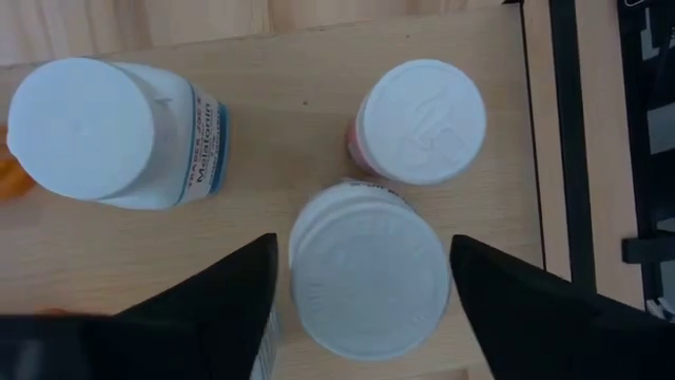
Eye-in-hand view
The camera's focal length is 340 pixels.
Q1. To shrink the gap between the white-labelled bottle at column 105, row 133 and the pink bottle at column 423, row 120, which way in the picture should the white-labelled bottle at column 105, row 133 be slid, right or left?
A1. Right.

Q2. If I tell someone standing where the camera is to look left of the white-labelled bottle at column 105, row 133 to find the wide white bottle at column 368, row 268, is that correct advice?
A2. No.

Q3. If this picture were rotated 90 degrees counterclockwise, which of the wide white bottle at column 368, row 268 or the pink bottle at column 423, row 120 would be further left?
A3. The pink bottle.

